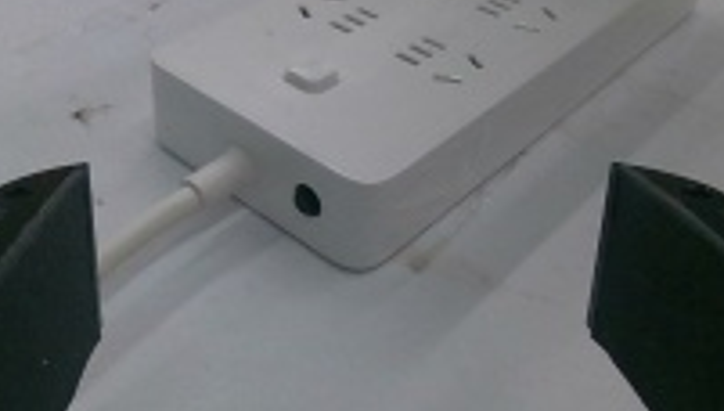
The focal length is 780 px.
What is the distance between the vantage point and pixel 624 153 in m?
0.253

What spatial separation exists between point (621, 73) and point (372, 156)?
13.6 cm

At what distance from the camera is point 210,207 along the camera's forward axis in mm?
216

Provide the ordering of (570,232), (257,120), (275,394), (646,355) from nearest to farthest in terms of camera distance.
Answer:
(646,355), (275,394), (257,120), (570,232)

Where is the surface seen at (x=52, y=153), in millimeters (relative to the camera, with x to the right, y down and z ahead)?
(-94, -16, 229)

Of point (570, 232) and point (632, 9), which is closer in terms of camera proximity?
point (570, 232)

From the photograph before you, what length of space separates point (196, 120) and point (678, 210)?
0.477ft

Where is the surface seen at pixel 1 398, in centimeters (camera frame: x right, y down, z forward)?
(-3.6, 2.0, 7.5)

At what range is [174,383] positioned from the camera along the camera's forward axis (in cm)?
17.2

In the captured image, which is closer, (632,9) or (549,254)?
(549,254)

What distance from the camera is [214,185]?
0.653ft

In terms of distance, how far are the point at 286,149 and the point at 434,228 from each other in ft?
0.164

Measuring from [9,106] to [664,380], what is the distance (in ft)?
0.712

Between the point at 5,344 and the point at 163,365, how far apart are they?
101mm

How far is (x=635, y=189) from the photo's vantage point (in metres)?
0.107

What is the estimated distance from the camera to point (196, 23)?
11.55 inches

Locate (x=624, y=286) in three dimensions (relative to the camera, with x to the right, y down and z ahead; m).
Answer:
(0.036, 0.011, 0.112)

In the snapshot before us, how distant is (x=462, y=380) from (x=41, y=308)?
4.54 inches

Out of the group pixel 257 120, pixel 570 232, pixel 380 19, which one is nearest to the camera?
pixel 257 120

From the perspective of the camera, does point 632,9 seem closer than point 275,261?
No

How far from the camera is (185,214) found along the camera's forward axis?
0.636 feet

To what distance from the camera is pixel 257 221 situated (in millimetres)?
214

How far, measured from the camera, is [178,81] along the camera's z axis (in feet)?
0.694
